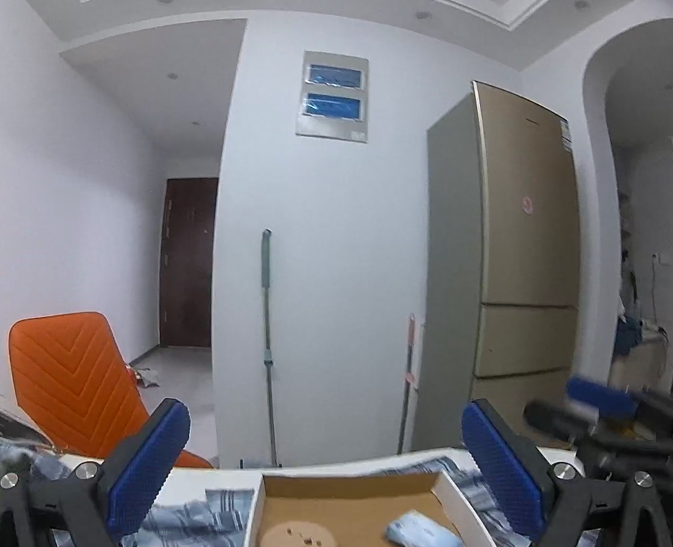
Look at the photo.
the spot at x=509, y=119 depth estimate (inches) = 39.7
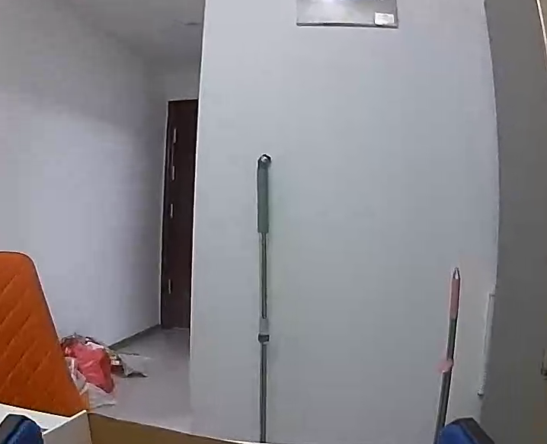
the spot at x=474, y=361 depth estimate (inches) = 51.8
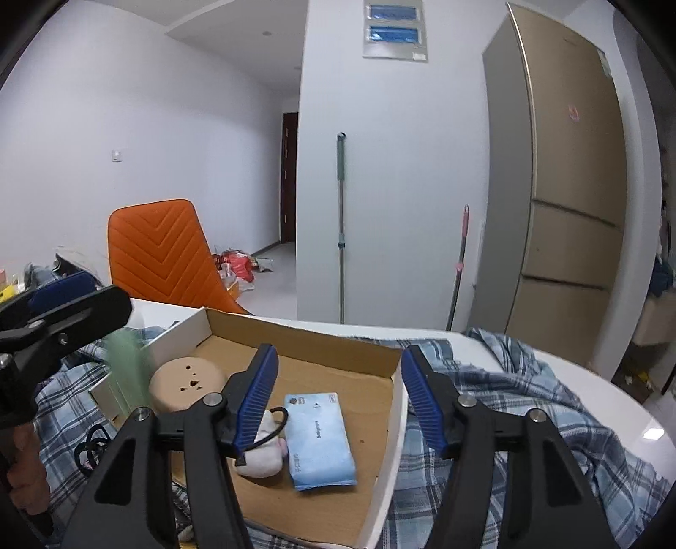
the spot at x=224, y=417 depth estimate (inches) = 2.8
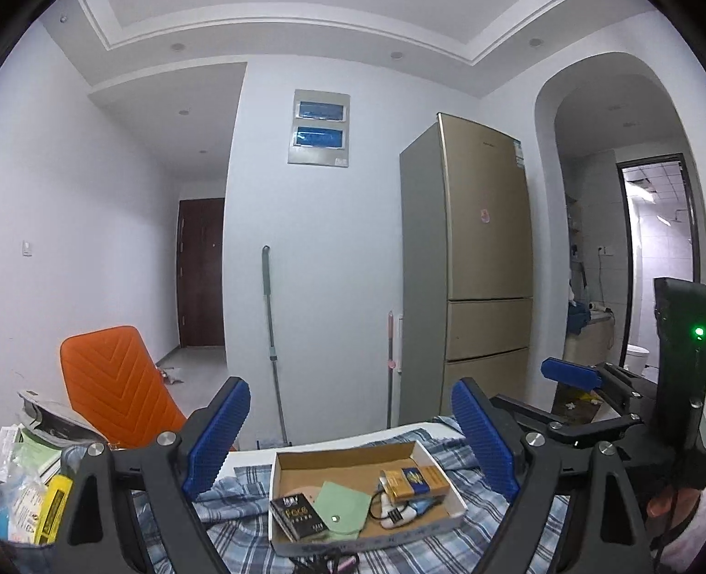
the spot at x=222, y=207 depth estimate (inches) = 142.8
